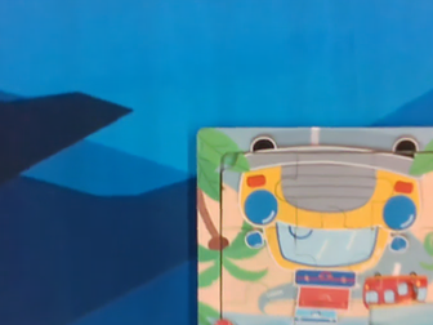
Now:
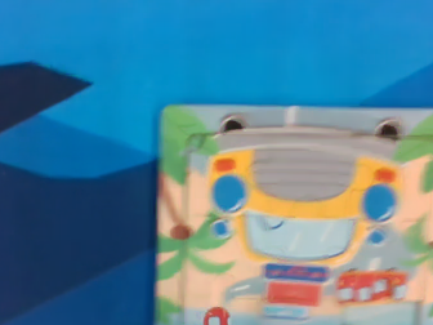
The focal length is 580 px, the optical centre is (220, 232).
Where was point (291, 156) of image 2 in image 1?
[317, 171]
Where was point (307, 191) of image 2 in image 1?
[332, 203]
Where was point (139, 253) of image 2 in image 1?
[180, 263]
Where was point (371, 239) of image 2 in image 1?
[393, 246]
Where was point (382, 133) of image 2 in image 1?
[398, 149]
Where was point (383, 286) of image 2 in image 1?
[405, 289]
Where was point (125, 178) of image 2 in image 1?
[165, 195]
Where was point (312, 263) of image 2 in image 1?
[339, 269]
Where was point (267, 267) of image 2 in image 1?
[298, 274]
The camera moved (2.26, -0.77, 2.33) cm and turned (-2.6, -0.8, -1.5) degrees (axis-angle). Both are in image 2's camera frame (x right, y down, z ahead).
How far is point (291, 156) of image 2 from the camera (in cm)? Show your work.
Match in image 1: (317, 171)
Lens distortion: small
Corrected for the turn = (317, 171) rotated by (2.6, 0.8, 1.5) degrees = (328, 147)
Disparity in x = 328 - 291 = 37 px
Pixels from centre = 328 - 220 = 108 px
Depth = (focal length * move right - pixels from centre * move ahead) / disparity = (580 * 2.26 - 108 * 2.33) / 37 = (1310.8 - 251.64) / 37 = 1059.16 / 37 = 28.6 cm
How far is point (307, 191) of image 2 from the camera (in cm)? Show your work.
Match in image 1: (332, 203)
Lens distortion: small
Corrected for the turn = (332, 203) rotated by (2.6, 0.8, 1.5) degrees = (342, 179)
Disparity in x = 342 - 307 = 35 px
Pixels from centre = 342 - 220 = 122 px
Depth = (focal length * move right - pixels from centre * move ahead) / disparity = (580 * 2.26 - 122 * 2.33) / 35 = (1310.8 - 284.26) / 35 = 1026.54 / 35 = 29.3 cm
